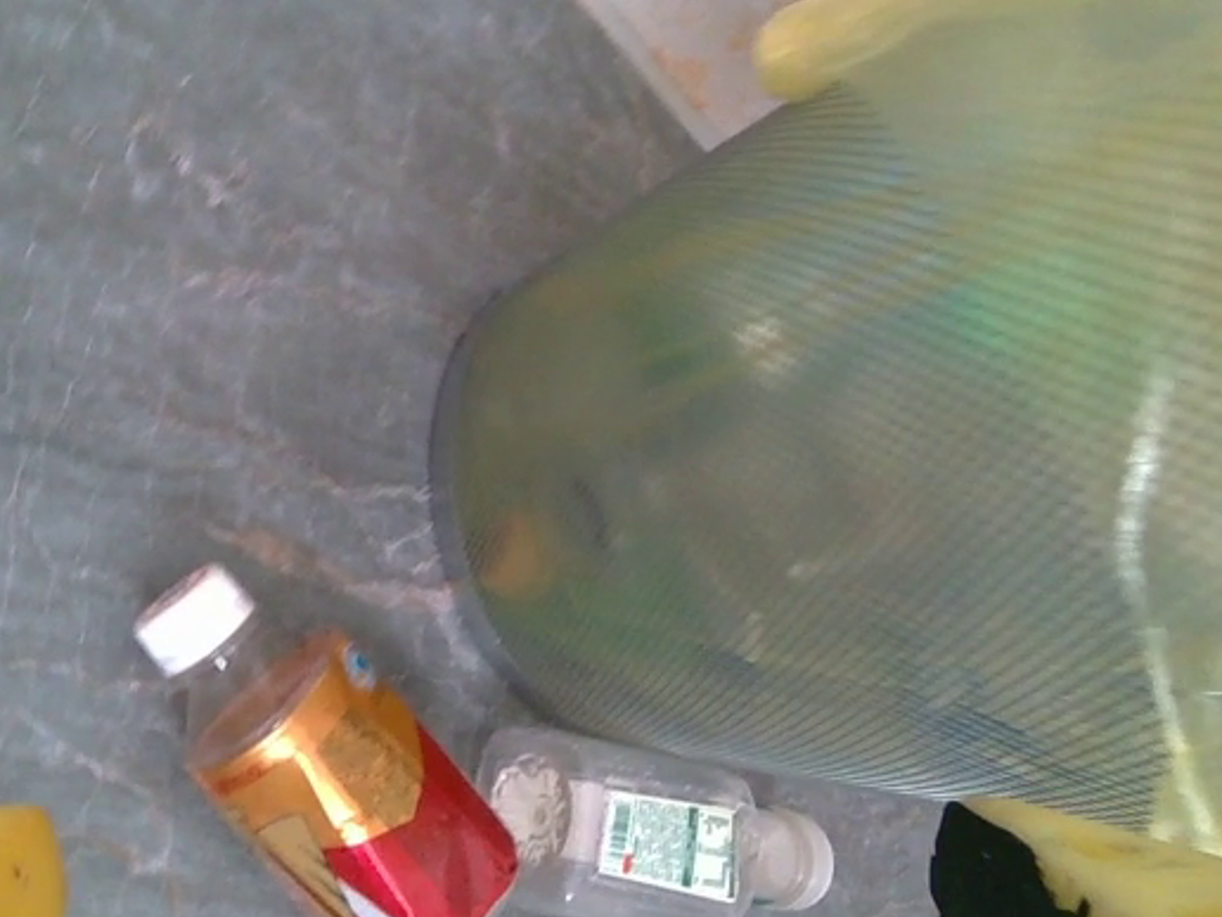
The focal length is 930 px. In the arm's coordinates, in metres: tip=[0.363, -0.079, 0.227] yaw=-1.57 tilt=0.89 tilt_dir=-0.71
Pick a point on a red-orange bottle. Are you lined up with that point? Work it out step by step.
Red-orange bottle: at (337, 799)
Where the gripper would land if lowered vertically: (21, 741)
Error right in the image: about 0.067 m
Error up in the image: about -0.015 m
Image right, in the arm's axes = (cos(yaw), sin(yaw)) = (cos(-1.57), sin(-1.57)) = (0.001, -1.000)
Image up, in the arm's axes = (-sin(yaw), cos(yaw)) = (1.000, 0.001)
Move = error right * image right + error up * image up = 0.067 * (0.001, -1.000) + (-0.015) * (1.000, 0.001) = (-0.015, -0.067) m
Target = tip + move = (0.363, -0.079) + (-0.015, -0.067) = (0.348, -0.146) m
Length of the move = sqrt((-0.015)^2 + (-0.067)^2) = 0.069 m
Lined up (within 0.02 m)? 0.069 >= 0.02, so no
